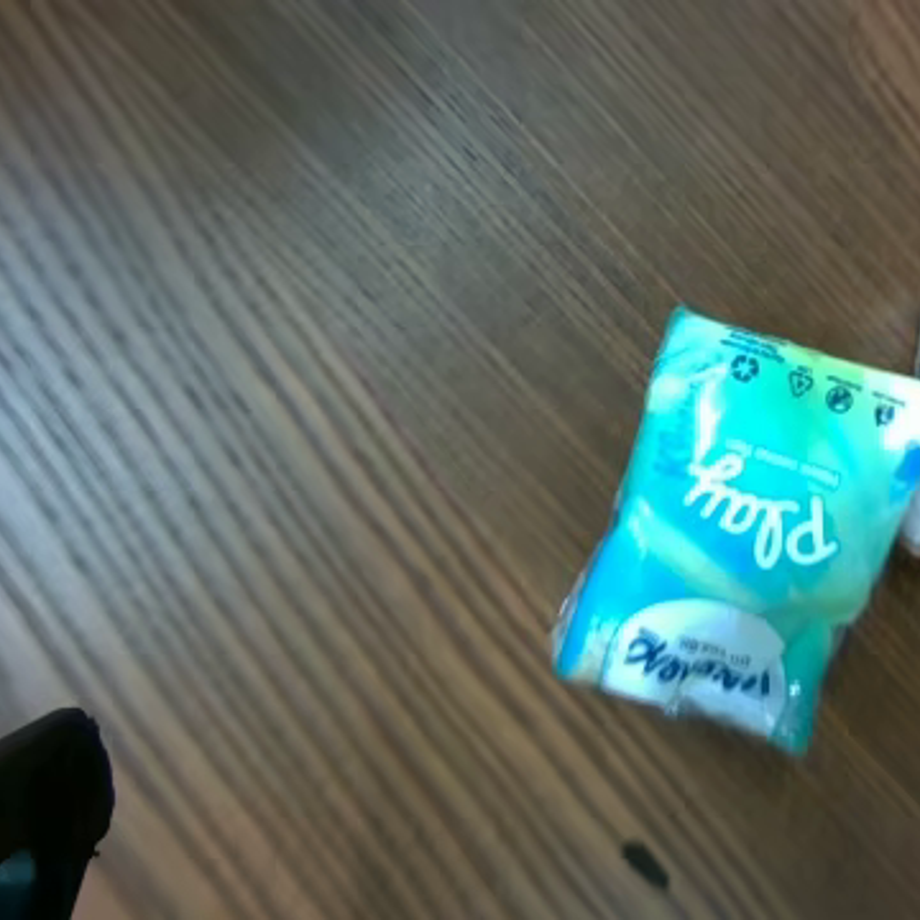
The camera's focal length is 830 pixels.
The teal packet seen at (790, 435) lies to the gripper's right.
Only counting the approach direction, the teal packet is forward of the fingertip plane by 6 centimeters.
Per the wrist feed, pointing the jaws at the teal packet needs a move up.
